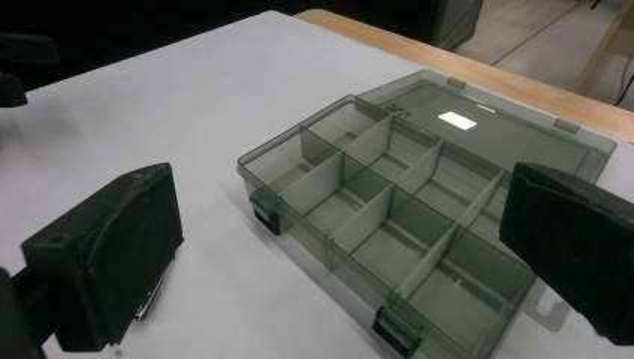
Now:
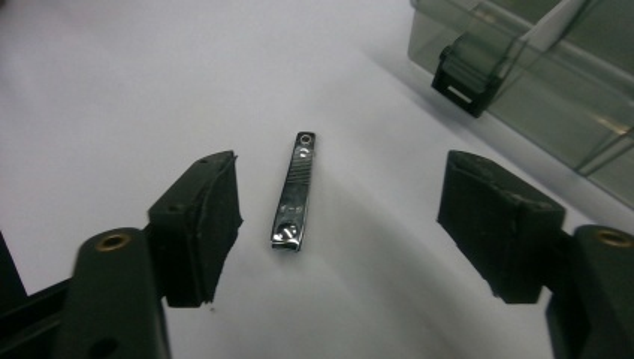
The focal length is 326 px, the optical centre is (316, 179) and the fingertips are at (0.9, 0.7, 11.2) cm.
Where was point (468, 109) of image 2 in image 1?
[271, 230]
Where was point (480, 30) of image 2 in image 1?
[263, 188]
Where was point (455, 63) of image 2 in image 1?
[256, 204]
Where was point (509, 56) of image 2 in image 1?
[276, 202]
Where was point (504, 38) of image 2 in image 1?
[271, 193]
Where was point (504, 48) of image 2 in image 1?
[273, 198]
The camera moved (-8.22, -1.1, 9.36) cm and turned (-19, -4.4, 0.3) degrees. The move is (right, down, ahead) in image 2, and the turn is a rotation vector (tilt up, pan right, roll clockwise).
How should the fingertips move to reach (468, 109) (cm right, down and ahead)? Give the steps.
Match in image 1: (271, 230)
Lens distortion: small
With the camera's turn undone = (271, 230) rotated by (19, 4.4, -0.3) degrees = (296, 121)
Shift in x = 296 - 468 = -172 px
Pixels from centre = 296 - 316 = -20 px
Depth = (focal length × move right - pixels from centre × move ahead) / shift = (326 × (-8.22) - (-20) × 9.36) / (-172) = (-2679.72 - (-187.2)) / (-172) = -2492.52 / (-172) = 14.5 cm
Right of the camera = (x - centre x) × depth / focal length = (468 - 316) × 14.5 / 326 = 6.8 cm
Down from the camera = (y - centre y) × depth / focal length = (109 - 179) × 14.5 / 326 = -3.1 cm
Offset = (right, down, depth) - fingertips = (6.8, -3.1, 14.5) - (0.9, 0.7, 11.2) = (5.9, -3.8, 3.3) cm
Between the fingers? no
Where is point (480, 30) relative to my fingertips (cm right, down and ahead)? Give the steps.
Match in image 1: (263, 188)
Lens distortion: small
With the camera's turn undone = (263, 188) rotated by (19, 4.4, -0.3) degrees = (287, 77)
Shift in x = 287 - 480 = -193 px
Pixels from centre = 287 - 316 = -29 px
Depth = (focal length × move right - pixels from centre × move ahead) / shift = (326 × (-8.22) - (-29) × 9.36) / (-193) = (-2679.72 - (-271.44)) / (-193) = -2408.28 / (-193) = 12.5 cm
Right of the camera = (x - centre x) × depth / focal length = (480 - 316) × 12.5 / 326 = 6.3 cm
Down from the camera = (y - centre y) × depth / focal length = (30 - 179) × 12.5 / 326 = -5.7 cm
Offset = (right, down, depth) - fingertips = (6.3, -5.7, 12.5) - (0.9, 0.7, 11.2) = (5.4, -6.4, 1.3) cm
Between the fingers? no
